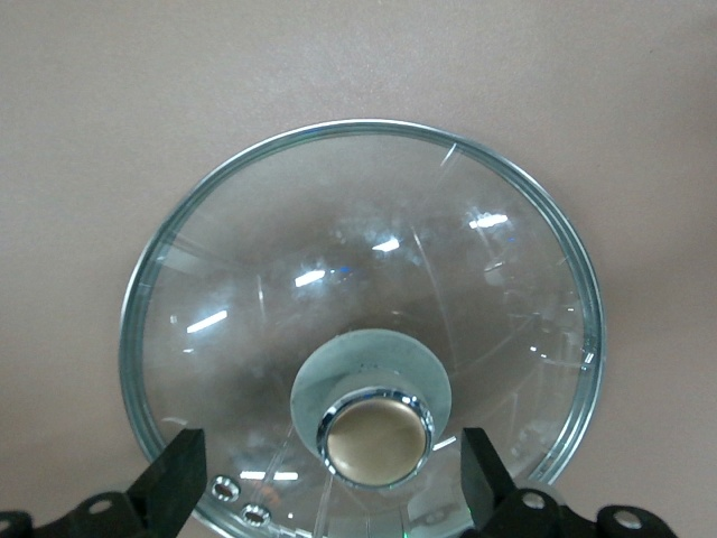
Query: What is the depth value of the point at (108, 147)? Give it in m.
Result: 0.194m
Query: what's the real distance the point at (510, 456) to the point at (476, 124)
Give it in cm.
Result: 17.5cm
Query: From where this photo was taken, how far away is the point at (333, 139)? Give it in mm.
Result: 197mm
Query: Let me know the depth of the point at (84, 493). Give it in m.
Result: 0.229m
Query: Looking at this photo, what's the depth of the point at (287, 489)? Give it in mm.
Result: 233mm
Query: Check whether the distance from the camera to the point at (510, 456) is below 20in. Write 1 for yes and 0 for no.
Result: 1
